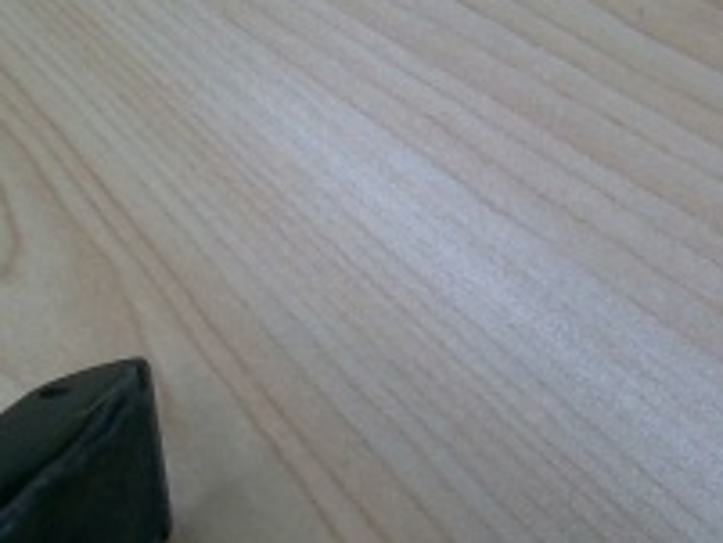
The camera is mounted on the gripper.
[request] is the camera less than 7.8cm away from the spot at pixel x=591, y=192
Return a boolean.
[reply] False
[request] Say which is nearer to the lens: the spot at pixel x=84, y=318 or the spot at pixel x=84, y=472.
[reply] The spot at pixel x=84, y=472
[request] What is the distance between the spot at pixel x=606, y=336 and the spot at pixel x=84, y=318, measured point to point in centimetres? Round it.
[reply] 7cm
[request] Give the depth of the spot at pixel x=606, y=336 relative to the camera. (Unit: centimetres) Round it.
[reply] 10cm
